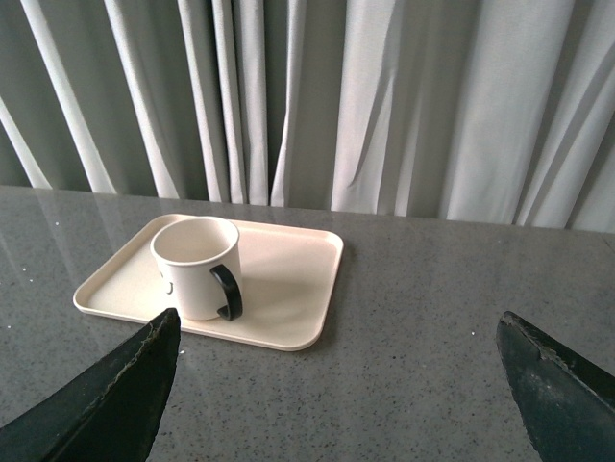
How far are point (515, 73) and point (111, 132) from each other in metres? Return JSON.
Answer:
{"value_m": 0.641}
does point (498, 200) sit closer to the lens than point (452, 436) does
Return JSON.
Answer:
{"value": false}
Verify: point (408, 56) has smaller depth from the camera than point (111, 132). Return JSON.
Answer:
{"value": true}
